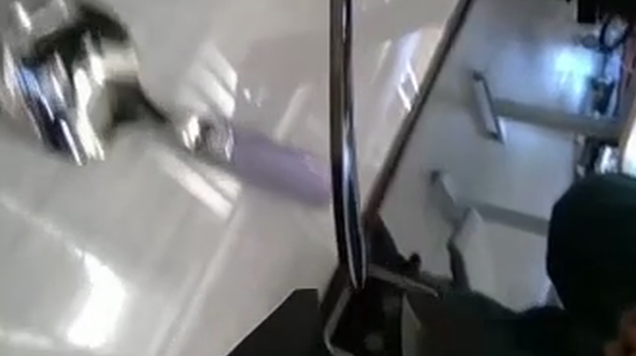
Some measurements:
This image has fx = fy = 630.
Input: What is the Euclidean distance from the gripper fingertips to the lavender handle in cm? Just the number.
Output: 12.7
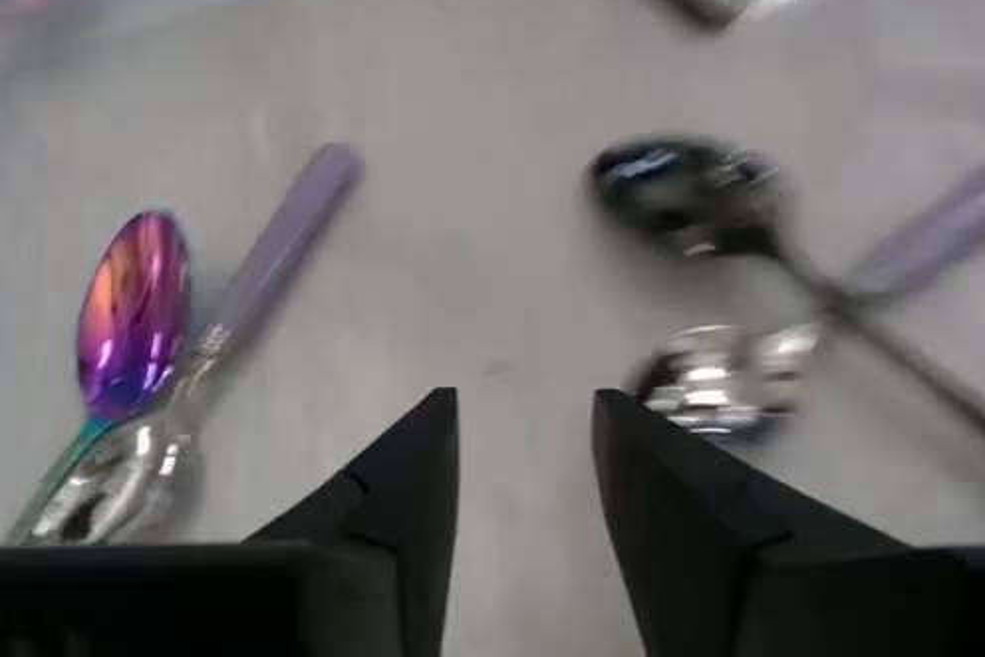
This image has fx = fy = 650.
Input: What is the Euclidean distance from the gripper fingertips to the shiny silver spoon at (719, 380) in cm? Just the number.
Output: 7.0
